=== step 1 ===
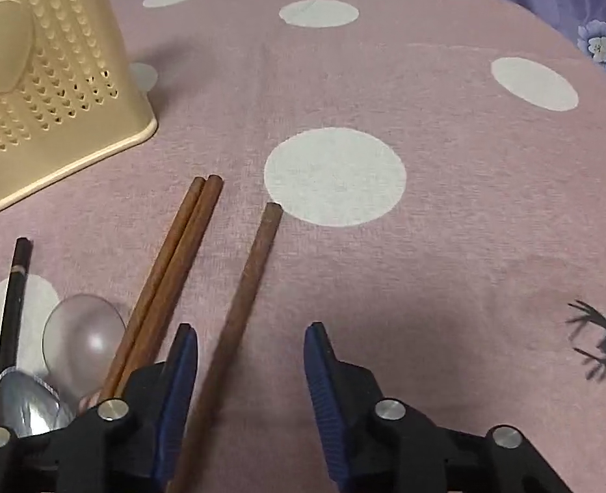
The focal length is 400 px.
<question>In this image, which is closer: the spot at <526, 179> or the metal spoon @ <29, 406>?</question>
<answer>metal spoon @ <29, 406></answer>
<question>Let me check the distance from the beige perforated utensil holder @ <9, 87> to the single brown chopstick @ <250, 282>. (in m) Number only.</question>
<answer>0.161</answer>
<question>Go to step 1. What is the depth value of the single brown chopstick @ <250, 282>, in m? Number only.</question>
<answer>0.162</answer>
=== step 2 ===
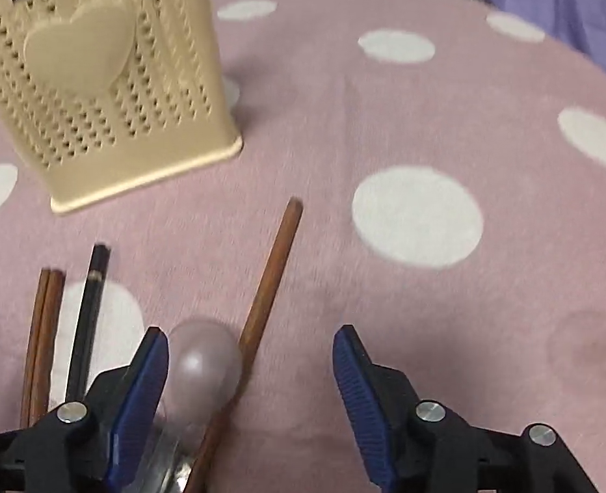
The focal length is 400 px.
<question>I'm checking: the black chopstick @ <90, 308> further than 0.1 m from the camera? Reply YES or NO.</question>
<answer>YES.</answer>
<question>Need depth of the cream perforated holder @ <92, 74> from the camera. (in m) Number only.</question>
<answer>0.166</answer>
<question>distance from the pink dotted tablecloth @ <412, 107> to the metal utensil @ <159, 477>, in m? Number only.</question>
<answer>0.265</answer>
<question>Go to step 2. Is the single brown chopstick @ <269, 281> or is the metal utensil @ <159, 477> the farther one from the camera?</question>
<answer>single brown chopstick</answer>
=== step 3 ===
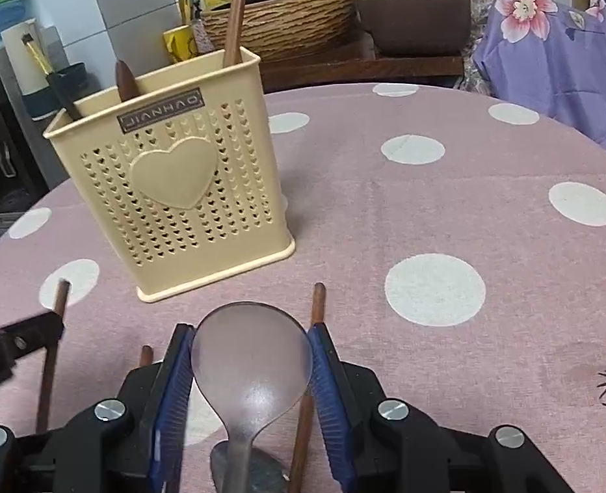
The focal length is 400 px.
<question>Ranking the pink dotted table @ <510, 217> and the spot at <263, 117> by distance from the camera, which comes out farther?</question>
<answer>pink dotted table @ <510, 217></answer>
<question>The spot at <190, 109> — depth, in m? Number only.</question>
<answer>0.223</answer>
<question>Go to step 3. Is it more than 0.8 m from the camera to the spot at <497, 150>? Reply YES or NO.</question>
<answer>NO.</answer>
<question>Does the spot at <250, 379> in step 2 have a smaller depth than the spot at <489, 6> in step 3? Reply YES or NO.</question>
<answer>YES.</answer>
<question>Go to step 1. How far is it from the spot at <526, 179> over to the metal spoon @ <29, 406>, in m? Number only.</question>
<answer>0.256</answer>
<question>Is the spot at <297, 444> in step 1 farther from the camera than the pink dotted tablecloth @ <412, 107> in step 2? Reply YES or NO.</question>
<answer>NO.</answer>
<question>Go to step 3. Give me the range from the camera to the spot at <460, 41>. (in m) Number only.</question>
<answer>0.663</answer>
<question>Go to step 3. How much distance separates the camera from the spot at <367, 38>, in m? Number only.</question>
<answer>0.851</answer>
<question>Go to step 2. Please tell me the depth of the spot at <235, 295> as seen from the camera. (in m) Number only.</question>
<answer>0.184</answer>
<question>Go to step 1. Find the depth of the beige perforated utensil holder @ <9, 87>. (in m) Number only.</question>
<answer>0.153</answer>
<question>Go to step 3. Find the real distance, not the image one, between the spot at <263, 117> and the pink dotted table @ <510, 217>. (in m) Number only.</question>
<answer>0.218</answer>
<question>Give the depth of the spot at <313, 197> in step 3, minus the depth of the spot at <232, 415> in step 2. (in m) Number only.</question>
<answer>0.225</answer>
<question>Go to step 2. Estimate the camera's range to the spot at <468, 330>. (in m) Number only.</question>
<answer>0.165</answer>
